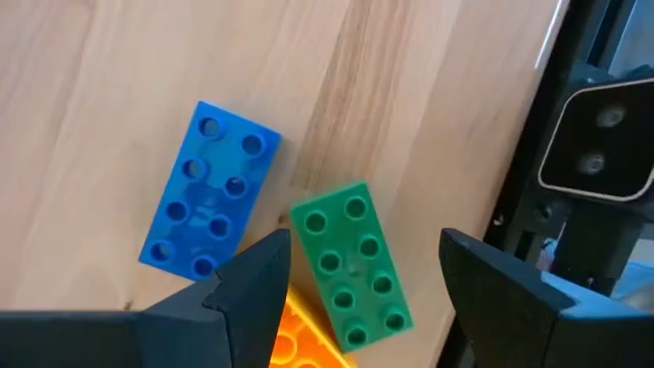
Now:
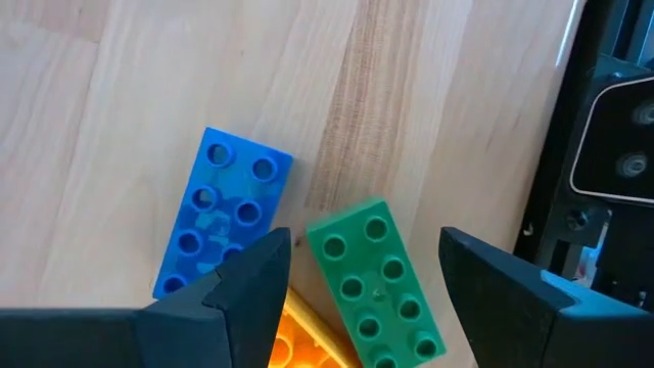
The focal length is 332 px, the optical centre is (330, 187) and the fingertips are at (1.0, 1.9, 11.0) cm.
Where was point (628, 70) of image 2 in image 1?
[599, 75]
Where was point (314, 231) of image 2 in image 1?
[297, 207]
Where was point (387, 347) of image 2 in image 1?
[359, 318]
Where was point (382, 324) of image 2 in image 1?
[356, 297]
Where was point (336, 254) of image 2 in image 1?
[317, 229]
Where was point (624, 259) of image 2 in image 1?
[579, 249]
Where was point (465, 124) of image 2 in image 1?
[447, 116]
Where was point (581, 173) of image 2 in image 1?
[549, 168]
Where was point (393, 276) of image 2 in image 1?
[369, 253]
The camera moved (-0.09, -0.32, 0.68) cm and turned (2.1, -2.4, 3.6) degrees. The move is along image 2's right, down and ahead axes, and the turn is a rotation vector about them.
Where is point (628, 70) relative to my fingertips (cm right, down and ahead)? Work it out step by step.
In image 1: (599, 75)
Lens distortion: small
Corrected for the turn = (599, 75) rotated by (-2.1, 2.4, -3.6) degrees = (612, 67)
Parallax in x = 612 − 628 = -16 px
Pixels from centre = 612 − 330 = 282 px
Depth = (focal length × move right − pixels from centre × move ahead) ÷ parallax = (332 × (-0.09) − 282 × 0.68) ÷ (-16) = (-29.88 − 191.76) ÷ (-16) = -221.64 ÷ (-16) = 13.9 cm
Right of the camera ≈ 12.7 cm
Down from the camera ≈ -5.0 cm
From the fingertips = (right, down, depth) − fingertips = (12.7, -5.0, 13.9) − (1.0, 1.9, 11.0) = (11.7, -6.9, 2.9) cm
Between the fingers? no
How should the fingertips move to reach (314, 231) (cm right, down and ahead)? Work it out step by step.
In image 1: (297, 207)
Lens distortion: small
Corrected for the turn = (297, 207) rotated by (-2.1, 2.4, -3.6) degrees = (313, 221)
Parallax in y = 221 − 231 = -10 px
Pixels from centre = 221 − 187 = 34 px
Depth = (focal length × move down − pixels from centre × move ahead) ÷ parallax = (332 × (-0.32) − 34 × 0.68) ÷ (-10) = (-106.24 − 23.12) ÷ (-10) = -129.36 ÷ (-10) = 12.9 cm
Right of the camera = (x − centre x) × depth ÷ focal length = (314 − 330) × 12.9 ÷ 332 = -0.6 cm
Down from the camera = (y − centre y) × depth ÷ focal length = (231 − 187) × 12.9 ÷ 332 = 1.7 cm
From the fingertips = (right, down, depth) − fingertips = (-0.6, 1.7, 12.9) − (1.0, 1.9, 11.0) = (-1.6, -0.2, 1.9) cm
Between the fingers? no
